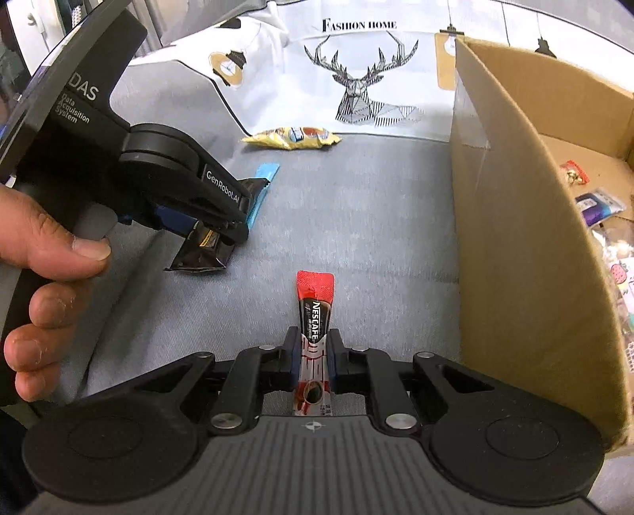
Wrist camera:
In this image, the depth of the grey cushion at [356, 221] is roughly 25 centimetres.
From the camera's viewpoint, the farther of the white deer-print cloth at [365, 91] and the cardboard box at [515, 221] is the white deer-print cloth.
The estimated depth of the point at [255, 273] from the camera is 23 centimetres.
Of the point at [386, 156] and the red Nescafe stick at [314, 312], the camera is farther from the point at [386, 156].
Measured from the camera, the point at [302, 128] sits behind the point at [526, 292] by 23 centimetres.
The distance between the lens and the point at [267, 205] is 28 centimetres.
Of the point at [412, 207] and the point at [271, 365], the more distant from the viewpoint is the point at [412, 207].
